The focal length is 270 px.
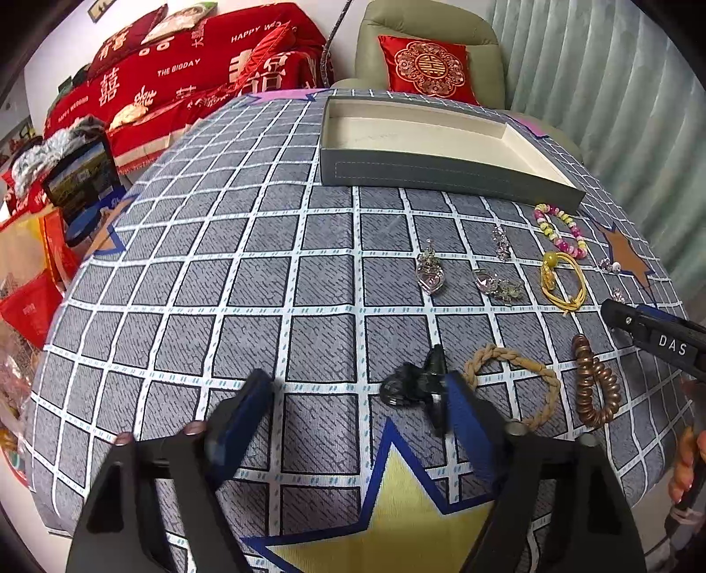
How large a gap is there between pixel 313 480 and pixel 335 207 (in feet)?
0.582

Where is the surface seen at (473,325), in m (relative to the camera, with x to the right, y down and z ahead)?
(0.067, 0.013, 0.145)

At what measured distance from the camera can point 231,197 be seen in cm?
20.4

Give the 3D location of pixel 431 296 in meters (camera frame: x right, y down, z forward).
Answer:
(0.044, -0.003, 0.155)

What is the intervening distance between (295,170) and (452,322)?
19.4 centimetres

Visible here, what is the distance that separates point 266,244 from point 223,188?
97mm

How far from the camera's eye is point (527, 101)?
89.4 cm

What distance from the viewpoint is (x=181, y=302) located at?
0.143 metres

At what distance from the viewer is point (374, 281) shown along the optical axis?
6.26 inches

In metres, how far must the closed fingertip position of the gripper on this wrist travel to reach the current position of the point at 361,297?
0.043

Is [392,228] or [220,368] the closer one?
[220,368]

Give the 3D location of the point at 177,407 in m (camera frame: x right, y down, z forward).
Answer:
(-0.090, 0.053, 0.108)

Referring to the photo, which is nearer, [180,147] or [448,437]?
[448,437]

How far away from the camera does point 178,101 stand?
796 mm

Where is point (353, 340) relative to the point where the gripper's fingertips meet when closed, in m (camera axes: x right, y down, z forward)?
(-0.001, -0.015, 0.006)

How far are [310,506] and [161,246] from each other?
0.202 metres

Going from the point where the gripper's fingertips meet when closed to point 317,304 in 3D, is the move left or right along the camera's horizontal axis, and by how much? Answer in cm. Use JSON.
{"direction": "left", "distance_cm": 2.1}

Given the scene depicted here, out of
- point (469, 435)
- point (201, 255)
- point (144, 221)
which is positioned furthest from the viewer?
point (144, 221)

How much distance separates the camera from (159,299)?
14.3 cm

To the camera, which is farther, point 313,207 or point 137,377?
point 313,207

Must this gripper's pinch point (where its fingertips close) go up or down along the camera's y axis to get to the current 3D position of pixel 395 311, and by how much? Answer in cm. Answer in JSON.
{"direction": "up", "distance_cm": 3.0}

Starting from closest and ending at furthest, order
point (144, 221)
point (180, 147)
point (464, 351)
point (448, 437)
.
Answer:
1. point (448, 437)
2. point (464, 351)
3. point (144, 221)
4. point (180, 147)

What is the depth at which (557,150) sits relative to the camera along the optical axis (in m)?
0.398

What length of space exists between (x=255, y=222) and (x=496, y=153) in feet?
1.059

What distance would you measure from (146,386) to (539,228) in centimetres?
32.3

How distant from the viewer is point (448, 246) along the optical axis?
179mm

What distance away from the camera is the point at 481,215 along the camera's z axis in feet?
0.665
